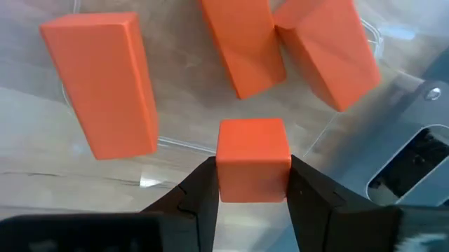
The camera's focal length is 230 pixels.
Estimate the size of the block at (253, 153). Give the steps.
Physical size ≈ 3.7 cm
Edge pixels: (253, 119), (253, 201)
Apparent size = 201 - 119 = 82 px
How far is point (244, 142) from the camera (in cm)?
9.5
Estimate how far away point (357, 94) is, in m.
0.119
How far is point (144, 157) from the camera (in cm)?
15.8
